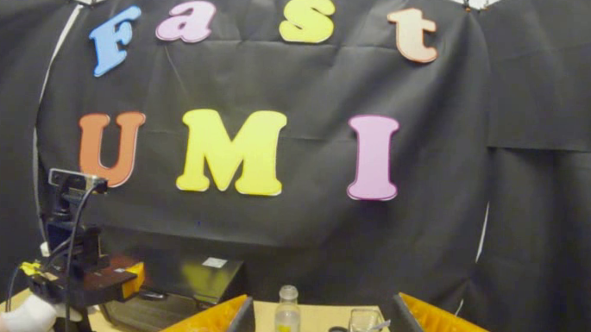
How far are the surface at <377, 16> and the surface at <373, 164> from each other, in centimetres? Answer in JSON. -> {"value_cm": 71.9}
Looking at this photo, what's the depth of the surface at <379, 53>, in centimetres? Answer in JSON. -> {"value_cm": 90.4}
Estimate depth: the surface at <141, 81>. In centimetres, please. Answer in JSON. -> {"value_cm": 86.6}
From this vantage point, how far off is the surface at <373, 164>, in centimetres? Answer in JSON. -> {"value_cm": 86.5}
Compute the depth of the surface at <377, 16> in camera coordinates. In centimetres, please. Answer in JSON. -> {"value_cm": 95.4}
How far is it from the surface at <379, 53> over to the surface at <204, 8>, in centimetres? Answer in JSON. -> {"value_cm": 73.8}
